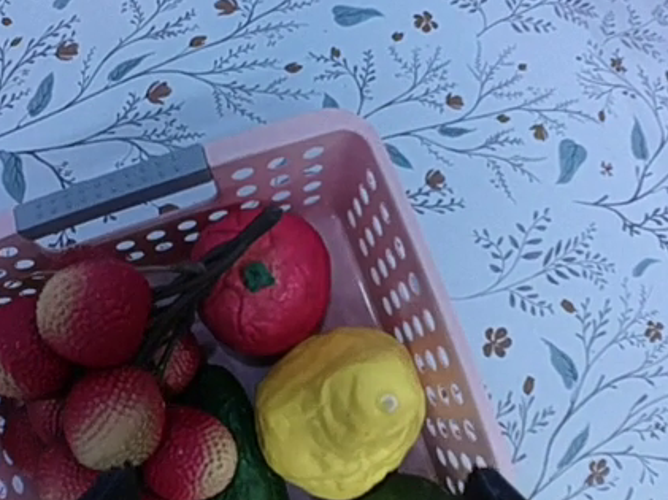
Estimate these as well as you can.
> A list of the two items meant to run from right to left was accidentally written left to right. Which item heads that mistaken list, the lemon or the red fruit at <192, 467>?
the red fruit
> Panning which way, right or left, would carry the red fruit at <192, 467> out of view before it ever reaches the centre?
right
